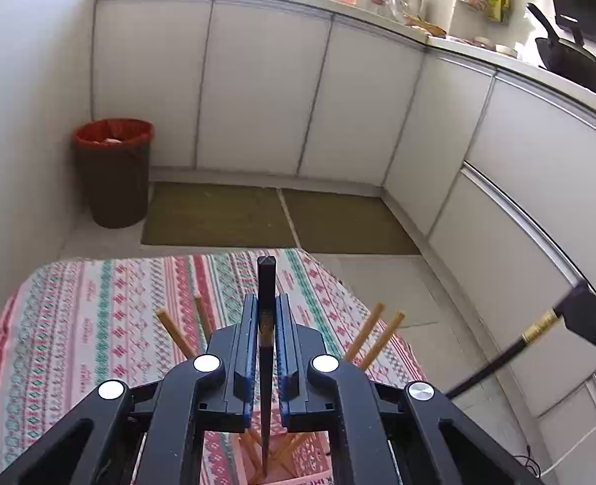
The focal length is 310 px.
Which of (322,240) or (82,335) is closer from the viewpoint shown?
(82,335)

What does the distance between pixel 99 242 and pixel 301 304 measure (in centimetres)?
69.5

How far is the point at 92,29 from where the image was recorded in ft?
2.108

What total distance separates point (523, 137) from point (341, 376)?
2.846 feet

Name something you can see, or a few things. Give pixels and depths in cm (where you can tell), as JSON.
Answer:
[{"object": "pink basket", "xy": [284, 467]}, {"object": "tablecloth", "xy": [79, 352], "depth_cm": 29.9}]

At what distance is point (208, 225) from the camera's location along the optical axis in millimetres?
980

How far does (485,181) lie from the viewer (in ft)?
2.559

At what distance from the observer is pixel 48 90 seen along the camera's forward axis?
0.504 metres

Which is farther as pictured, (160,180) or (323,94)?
(160,180)

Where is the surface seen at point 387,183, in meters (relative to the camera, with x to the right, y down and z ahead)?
(0.398, -0.254, 1.297)

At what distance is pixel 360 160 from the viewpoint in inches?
48.31

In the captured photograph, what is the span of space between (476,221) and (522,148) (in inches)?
10.63

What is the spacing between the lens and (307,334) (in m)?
0.098

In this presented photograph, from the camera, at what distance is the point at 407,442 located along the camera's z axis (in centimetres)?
6.2

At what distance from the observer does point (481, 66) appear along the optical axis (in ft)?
2.359

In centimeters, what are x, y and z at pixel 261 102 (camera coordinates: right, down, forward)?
(-11.9, -48.2, 98.2)

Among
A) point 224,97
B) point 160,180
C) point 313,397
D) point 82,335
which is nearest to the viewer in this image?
point 313,397

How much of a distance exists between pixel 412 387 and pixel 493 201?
0.879 meters
